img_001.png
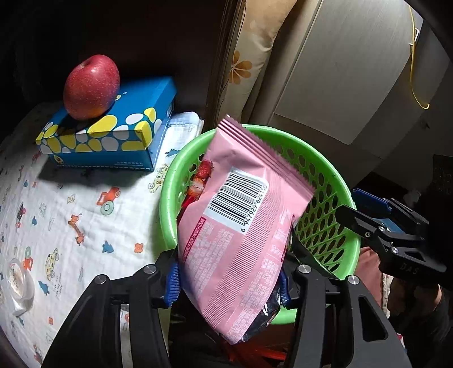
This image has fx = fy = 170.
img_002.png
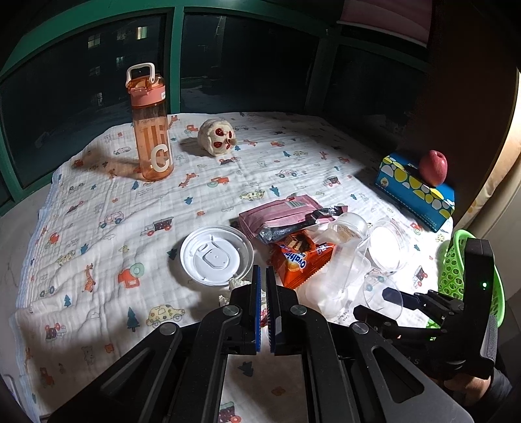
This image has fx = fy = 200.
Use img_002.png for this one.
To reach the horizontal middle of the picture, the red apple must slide left.
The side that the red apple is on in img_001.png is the left.
